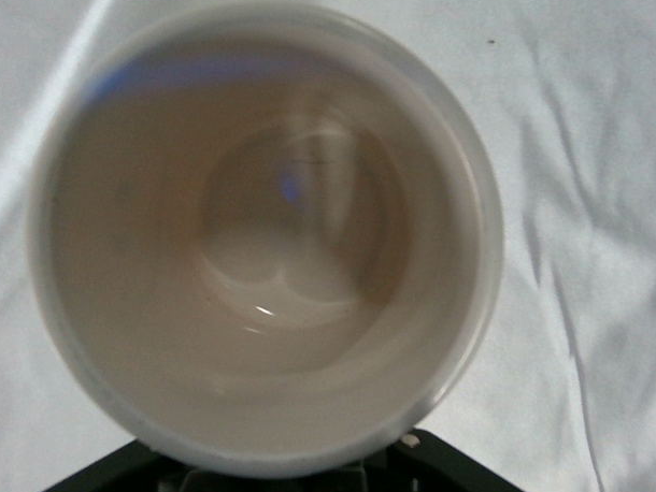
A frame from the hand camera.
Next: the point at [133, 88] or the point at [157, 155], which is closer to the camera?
The point at [133, 88].
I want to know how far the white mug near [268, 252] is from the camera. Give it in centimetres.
~16.2 cm.
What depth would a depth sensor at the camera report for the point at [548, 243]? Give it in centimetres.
~22.6 cm.
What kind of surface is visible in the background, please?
The background is a pale, wrinkled surface that looks like fabric.
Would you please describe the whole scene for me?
The camera looks straight into the open top of a pale, round cup, which fills much of the view and is slightly blurry. Light reflections and a bluish tint show inside it. A pale, creased cloth-like surface lies behind it, and dark gripper parts show at the bottom edge.
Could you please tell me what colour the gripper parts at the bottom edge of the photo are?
The gripper parts at the bottom edge are black.
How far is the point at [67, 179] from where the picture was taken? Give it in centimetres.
~9.4 cm.
